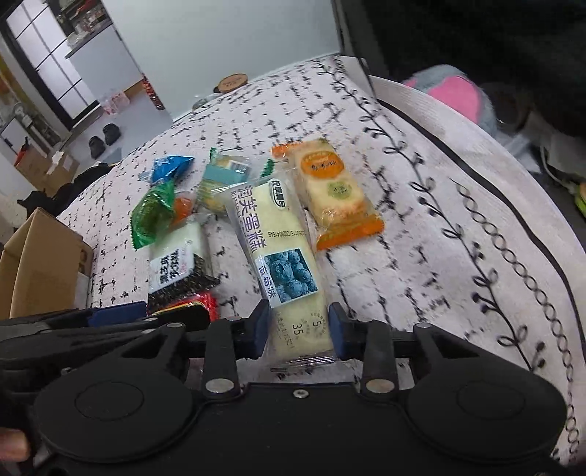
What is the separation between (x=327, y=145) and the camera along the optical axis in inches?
8.12

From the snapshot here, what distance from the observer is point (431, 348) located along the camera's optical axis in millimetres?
71

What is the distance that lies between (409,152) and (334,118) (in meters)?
0.095

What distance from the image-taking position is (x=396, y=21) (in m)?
0.192

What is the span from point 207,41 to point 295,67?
100.2cm

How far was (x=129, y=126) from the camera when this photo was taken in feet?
4.960

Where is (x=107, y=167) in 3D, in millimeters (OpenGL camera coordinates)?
(-845, 321, -940)

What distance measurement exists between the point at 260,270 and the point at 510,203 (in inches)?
6.95

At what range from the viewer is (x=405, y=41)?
204 millimetres

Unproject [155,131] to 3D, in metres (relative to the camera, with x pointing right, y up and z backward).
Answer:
(-0.843, 0.637, -1.331)

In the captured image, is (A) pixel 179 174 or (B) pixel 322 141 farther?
(A) pixel 179 174

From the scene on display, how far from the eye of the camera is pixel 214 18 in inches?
33.89

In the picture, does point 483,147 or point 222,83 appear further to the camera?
point 222,83

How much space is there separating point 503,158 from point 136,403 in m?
0.244

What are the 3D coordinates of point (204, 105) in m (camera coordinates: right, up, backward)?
(-0.144, 0.202, -0.353)

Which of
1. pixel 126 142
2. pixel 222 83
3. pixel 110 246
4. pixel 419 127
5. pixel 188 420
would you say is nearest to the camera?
pixel 188 420

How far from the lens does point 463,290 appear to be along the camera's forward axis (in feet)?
0.461

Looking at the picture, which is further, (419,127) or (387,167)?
(419,127)

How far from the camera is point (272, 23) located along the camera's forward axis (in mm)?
970

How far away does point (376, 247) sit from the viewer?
7.14 inches

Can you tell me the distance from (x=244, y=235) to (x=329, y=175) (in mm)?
78

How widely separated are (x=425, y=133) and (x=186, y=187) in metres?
0.242

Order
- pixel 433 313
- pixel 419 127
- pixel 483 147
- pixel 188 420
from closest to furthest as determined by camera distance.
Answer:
pixel 188 420
pixel 433 313
pixel 483 147
pixel 419 127
